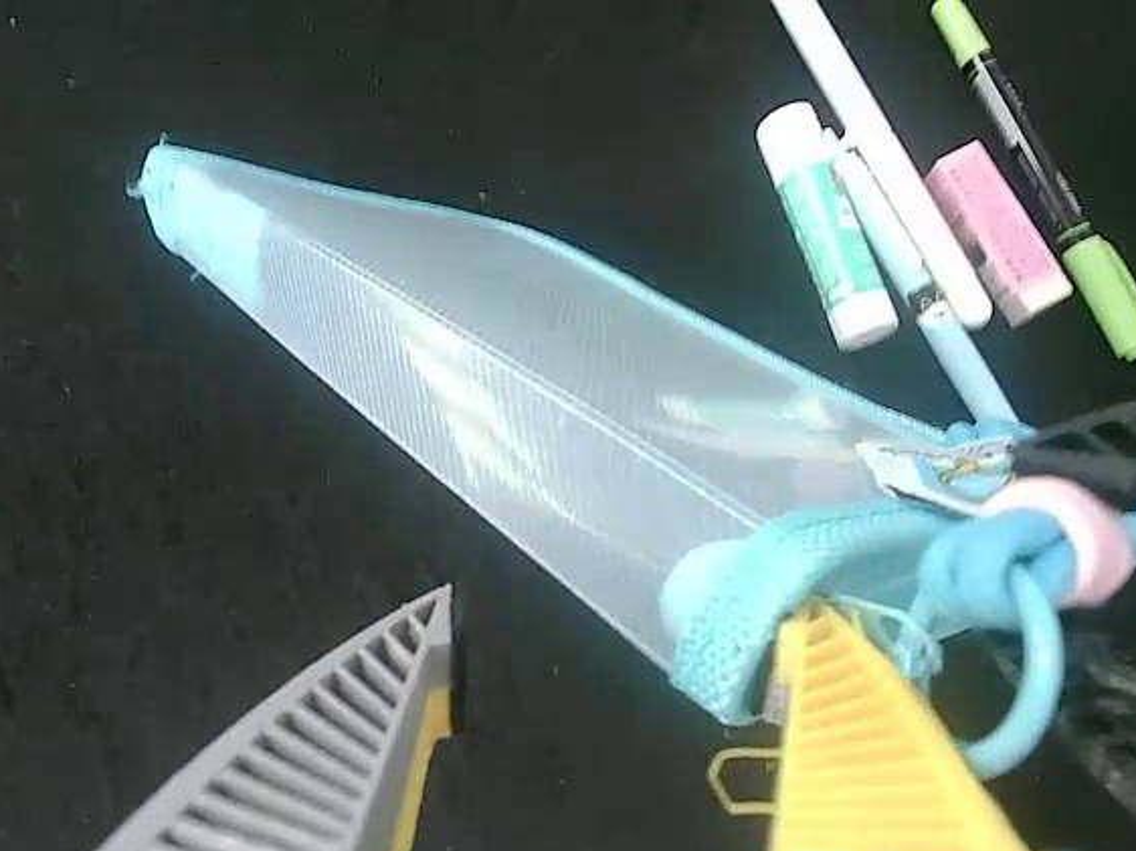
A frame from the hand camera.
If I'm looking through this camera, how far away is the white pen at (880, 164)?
10.7 inches.
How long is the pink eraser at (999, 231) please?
2.1 inches.
